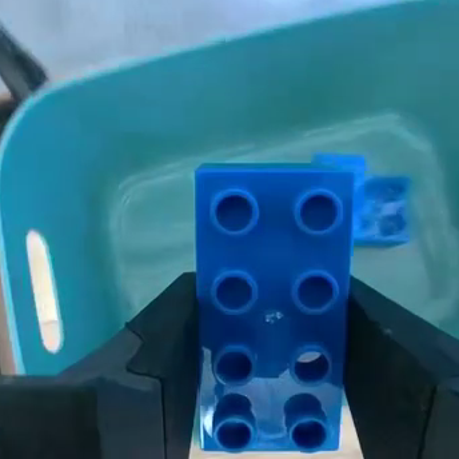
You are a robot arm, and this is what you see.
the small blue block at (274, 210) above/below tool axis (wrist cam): 1.2 inches up
